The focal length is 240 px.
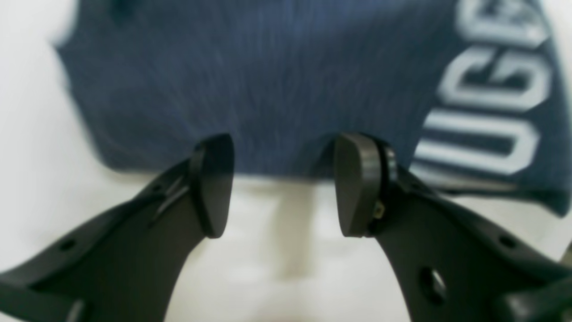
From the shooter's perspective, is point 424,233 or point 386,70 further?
point 386,70

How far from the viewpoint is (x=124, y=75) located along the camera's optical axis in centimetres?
15.5

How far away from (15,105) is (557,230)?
37.6 centimetres

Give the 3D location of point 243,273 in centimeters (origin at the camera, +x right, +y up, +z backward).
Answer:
(-3.3, -7.7, -17.0)

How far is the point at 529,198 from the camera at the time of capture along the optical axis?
155mm

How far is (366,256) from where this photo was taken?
16.5 centimetres

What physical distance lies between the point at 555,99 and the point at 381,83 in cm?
11.1

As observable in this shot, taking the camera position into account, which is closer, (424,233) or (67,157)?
(424,233)

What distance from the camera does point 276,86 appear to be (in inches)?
6.01

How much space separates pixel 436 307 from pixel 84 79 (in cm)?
21.7

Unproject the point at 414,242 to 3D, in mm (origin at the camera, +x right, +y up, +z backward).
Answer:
(38, -24, -75)

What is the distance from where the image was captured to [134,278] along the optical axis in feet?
0.209

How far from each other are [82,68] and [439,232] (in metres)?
0.213

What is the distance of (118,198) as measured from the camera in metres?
0.167

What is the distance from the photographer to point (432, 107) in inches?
5.99

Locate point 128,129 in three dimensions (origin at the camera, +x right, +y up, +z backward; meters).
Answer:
(-0.104, 0.022, -0.155)

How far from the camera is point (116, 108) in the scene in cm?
15.4

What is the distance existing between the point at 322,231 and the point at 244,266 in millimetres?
60

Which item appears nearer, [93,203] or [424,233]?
[424,233]

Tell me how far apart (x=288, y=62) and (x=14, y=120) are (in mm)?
195

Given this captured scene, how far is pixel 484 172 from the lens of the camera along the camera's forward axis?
0.154m
